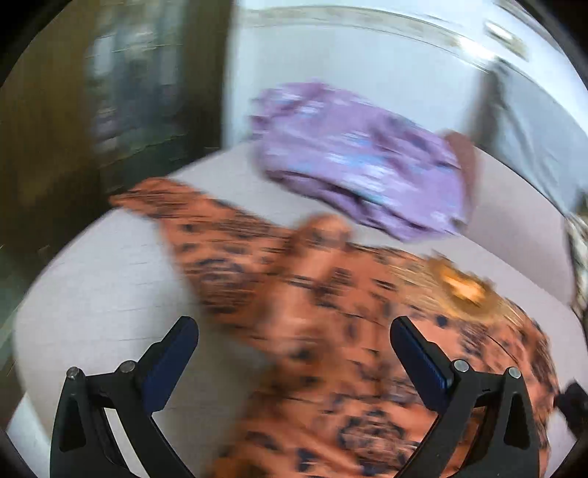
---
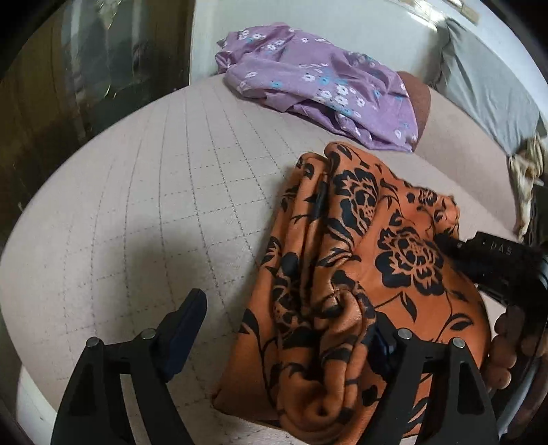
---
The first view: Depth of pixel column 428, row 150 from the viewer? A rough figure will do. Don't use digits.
Three hundred eighty-two millimetres.
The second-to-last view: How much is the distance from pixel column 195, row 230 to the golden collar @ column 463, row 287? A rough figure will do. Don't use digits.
Three hundred seventy-eight millimetres.
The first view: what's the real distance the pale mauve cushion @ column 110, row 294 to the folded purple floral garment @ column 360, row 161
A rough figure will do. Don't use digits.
Three hundred ninety-two millimetres.
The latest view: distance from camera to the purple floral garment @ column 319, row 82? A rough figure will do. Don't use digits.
Two hundred ninety-eight millimetres.
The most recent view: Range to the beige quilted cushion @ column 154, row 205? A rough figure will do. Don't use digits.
One hundred sixty-nine millimetres.
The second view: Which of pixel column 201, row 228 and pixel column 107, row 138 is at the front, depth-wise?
Pixel column 201, row 228.
